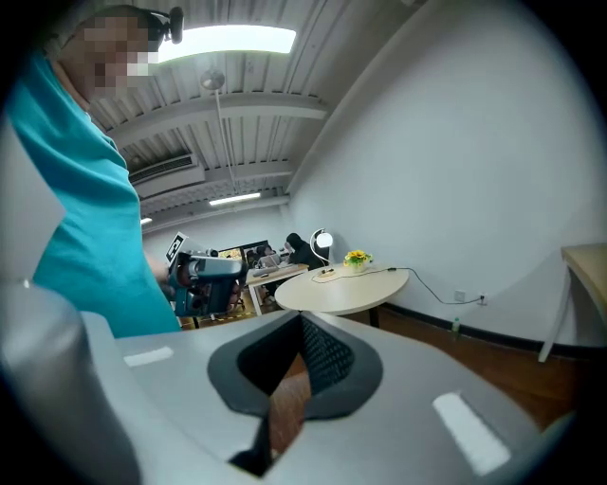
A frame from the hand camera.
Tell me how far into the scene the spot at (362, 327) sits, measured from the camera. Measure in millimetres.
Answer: 78 millimetres or so.
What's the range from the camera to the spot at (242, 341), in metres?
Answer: 0.060 metres, roughly.
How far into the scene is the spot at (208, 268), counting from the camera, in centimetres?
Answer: Estimated at 18.8 centimetres.
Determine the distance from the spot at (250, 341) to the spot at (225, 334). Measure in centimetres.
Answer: 1.6 centimetres
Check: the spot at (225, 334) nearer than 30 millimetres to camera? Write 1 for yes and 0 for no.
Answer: 0
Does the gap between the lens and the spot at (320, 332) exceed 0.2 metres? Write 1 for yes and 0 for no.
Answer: 0
